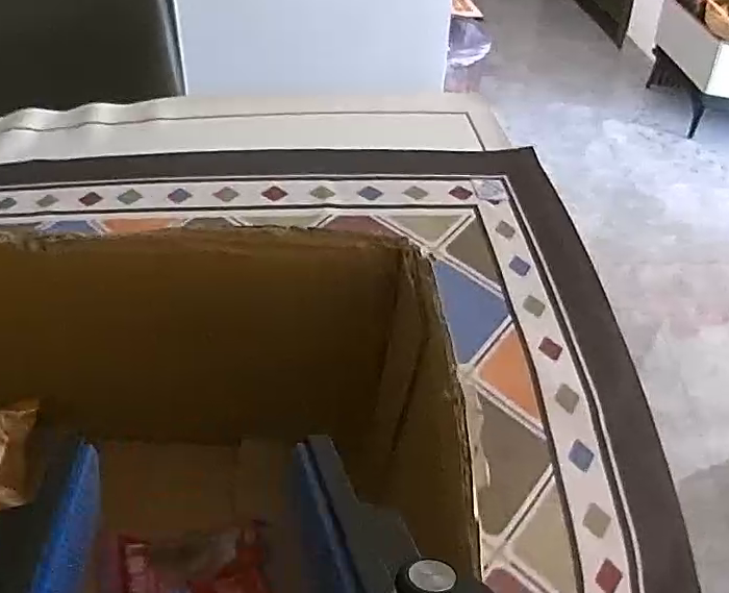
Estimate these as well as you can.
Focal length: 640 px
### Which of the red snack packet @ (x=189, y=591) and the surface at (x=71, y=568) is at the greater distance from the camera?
the red snack packet @ (x=189, y=591)

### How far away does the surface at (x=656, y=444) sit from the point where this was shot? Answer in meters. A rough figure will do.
0.35 m

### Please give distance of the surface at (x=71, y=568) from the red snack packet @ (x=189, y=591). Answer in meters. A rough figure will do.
0.19 m

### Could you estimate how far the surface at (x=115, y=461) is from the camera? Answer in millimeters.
304 mm

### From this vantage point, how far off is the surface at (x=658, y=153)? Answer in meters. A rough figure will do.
1.96 m

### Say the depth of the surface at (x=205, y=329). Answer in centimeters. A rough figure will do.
25 cm

